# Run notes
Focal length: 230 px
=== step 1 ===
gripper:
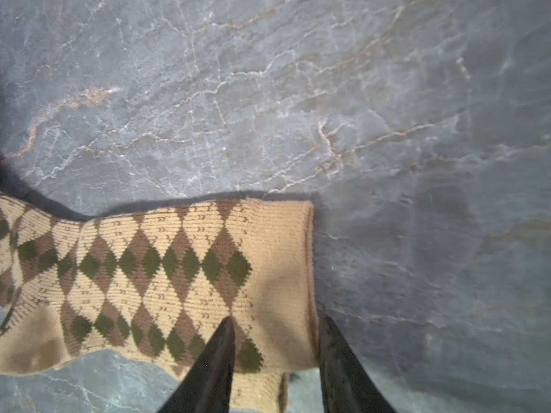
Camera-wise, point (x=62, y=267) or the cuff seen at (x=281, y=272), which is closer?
It's the cuff seen at (x=281, y=272).
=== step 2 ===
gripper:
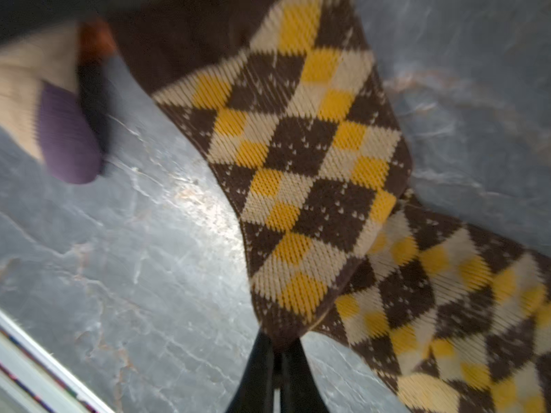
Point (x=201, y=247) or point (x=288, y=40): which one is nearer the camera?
The closer one is point (x=288, y=40).
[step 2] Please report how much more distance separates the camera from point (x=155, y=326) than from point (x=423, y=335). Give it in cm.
Point (x=155, y=326) sits 3.3 centimeters further back.
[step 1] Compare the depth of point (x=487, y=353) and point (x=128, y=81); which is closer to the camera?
The closer one is point (x=487, y=353).
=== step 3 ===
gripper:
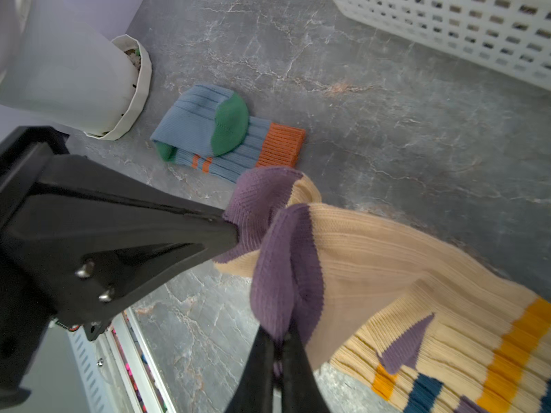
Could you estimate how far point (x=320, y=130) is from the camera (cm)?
The camera is 21.7 centimeters from point (x=320, y=130).
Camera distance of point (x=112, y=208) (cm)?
It's 9.5 centimeters away.
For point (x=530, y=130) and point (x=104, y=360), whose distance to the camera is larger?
Point (x=104, y=360) is deeper.
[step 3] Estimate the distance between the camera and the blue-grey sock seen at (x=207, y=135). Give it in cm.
That's 26.9 centimeters.
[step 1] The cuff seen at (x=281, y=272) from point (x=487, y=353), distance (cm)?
Around 8.1 centimeters.
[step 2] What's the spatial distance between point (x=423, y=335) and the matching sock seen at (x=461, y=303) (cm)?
I'd say 2.4 centimeters.
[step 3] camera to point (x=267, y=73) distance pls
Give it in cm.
Around 25.3 centimeters.
